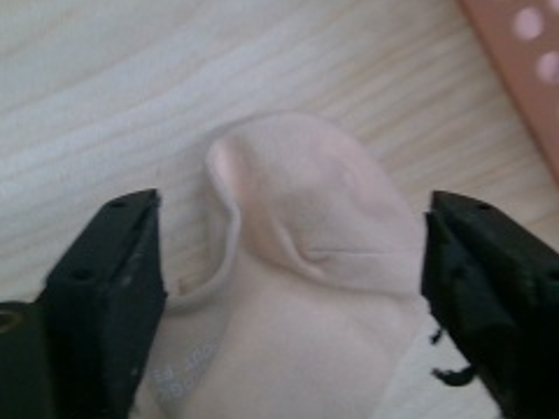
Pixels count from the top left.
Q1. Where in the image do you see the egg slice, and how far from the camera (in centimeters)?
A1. The camera can't see the egg slice from here.

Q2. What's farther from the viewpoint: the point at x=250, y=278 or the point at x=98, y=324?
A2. The point at x=250, y=278.

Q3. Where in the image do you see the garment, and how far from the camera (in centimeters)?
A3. x=317, y=273, 15 centimetres

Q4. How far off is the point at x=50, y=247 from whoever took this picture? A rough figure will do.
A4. 14 centimetres.

